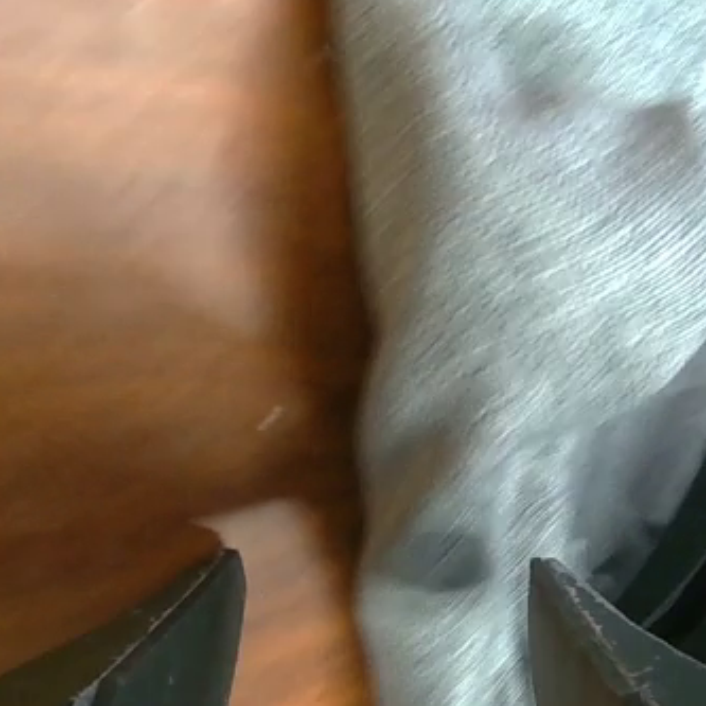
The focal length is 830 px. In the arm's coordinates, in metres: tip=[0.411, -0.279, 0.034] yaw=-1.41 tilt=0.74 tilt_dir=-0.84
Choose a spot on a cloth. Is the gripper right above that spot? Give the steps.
Cloth: pixel (579, 100)
Spot straight below the gripper: (323, 525)
Offset right in the image ~ 0.039 m
Offset up in the image ~ 0.078 m
Image right, in the arm's axes = (cos(yaw), sin(yaw)) = (cos(-1.41), sin(-1.41)) = (0.160, -0.987)
Image up, in the arm's axes = (-sin(yaw), cos(yaw)) = (0.987, 0.160)
Move = offset right * image right + offset up * image up = 0.039 * (0.160, -0.987) + 0.078 * (0.987, 0.160) = (0.083, -0.026) m
New position = tip + move = (0.411, -0.279) + (0.083, -0.026) = (0.494, -0.305) m
Distance to move = sqrt(0.083**2 + (-0.026)**2) = 0.087 m
Lined up (within 0.02 m)? 0.087 >= 0.02, so no
